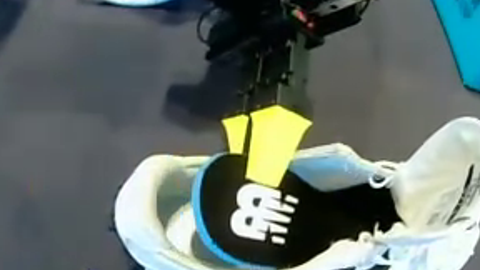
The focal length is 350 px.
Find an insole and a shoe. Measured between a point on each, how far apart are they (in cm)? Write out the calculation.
Insole: at (255, 227), depth ≈ 17.4 cm
Shoe: at (437, 194), depth ≈ 16.9 cm
Offset across the image ≈ 10.2 cm
Depth offset = 17.4 − 16.9 = 0.5 cm
Straight-line distance = √(offset across the image² + depth offset²) = √(10.2² + 0.5²) = 10.2 cm
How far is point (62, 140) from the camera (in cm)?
29.2
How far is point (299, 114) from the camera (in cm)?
17.6
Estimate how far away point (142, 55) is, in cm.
34.1
